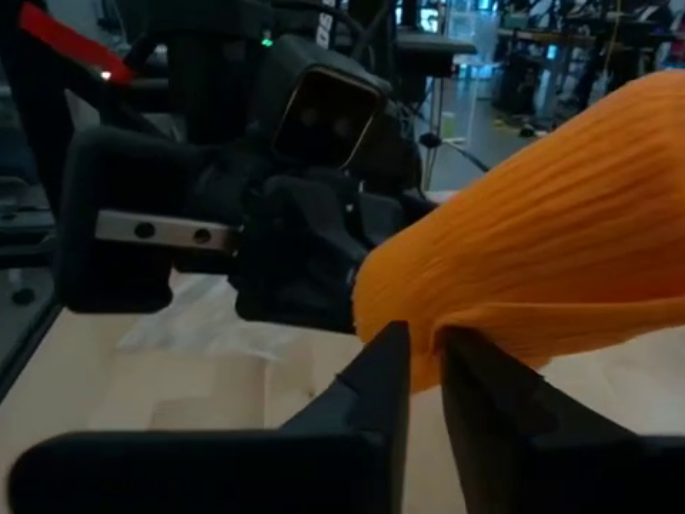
Distance of the surface at (491, 423) from the lens? Measure in centimetres.
6.8 cm

Give me the depth of the surface at (552, 310). Measure in centimetres.
8.6 cm

Is the surface at (447, 394) nearer to the point the photo was taken from than the surface at (543, 39)?
Yes

how far away is the surface at (376, 182) from the camera in this shot
Measure in centimetres.
54.6 cm

Does the surface at (99, 214) fall at a range of less than 30 cm from the camera?
Yes

